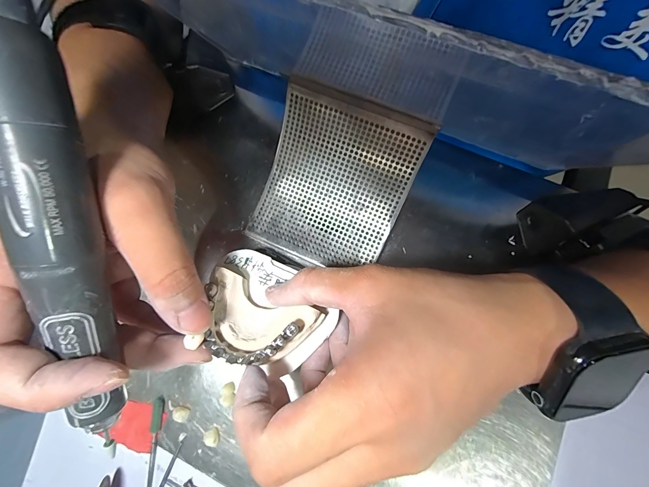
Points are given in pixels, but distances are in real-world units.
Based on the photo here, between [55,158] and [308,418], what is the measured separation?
122mm

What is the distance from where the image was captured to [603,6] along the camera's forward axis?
133 millimetres

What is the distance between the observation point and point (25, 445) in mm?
187

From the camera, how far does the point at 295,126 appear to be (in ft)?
0.661

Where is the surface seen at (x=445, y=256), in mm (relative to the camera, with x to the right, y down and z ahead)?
(91, 10, 218)

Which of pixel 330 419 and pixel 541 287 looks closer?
pixel 330 419

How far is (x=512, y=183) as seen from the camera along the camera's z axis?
0.233m

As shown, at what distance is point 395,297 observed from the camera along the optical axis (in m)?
0.127

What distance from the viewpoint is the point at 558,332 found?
11.9cm

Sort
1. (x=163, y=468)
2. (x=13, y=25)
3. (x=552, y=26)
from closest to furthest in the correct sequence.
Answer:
(x=13, y=25) → (x=552, y=26) → (x=163, y=468)

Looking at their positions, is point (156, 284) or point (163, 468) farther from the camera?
point (163, 468)

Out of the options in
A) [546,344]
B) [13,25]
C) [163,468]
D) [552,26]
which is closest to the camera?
[13,25]

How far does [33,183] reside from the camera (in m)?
0.092

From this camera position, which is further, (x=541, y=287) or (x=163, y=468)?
(x=163, y=468)

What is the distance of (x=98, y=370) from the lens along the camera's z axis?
4.07 inches

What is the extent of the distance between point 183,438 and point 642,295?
10.77 inches

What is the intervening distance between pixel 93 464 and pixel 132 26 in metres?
0.285

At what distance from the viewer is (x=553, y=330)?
4.71 inches

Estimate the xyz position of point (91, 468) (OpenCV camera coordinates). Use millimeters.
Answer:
(-151, 146, 188)

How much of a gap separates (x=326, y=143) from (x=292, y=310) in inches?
4.49

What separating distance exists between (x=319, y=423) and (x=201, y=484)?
0.477ft

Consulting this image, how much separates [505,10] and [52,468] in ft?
1.254

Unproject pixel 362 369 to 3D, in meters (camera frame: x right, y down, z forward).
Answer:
(0.014, 0.046, 0.106)
